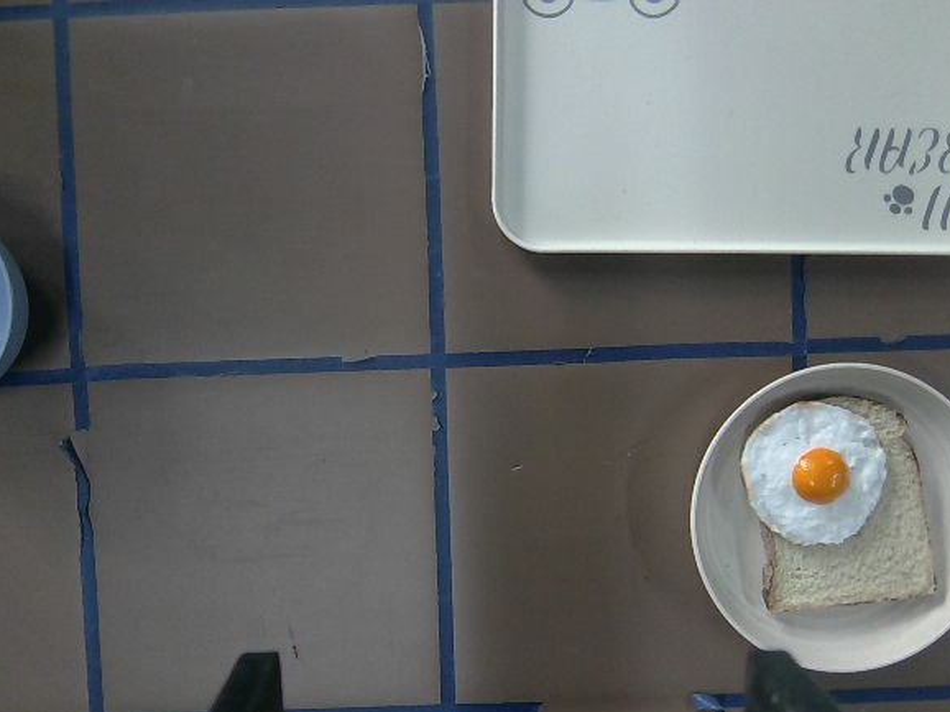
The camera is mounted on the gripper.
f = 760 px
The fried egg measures 0.089 m across.
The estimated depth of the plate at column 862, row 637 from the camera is 0.503 m.
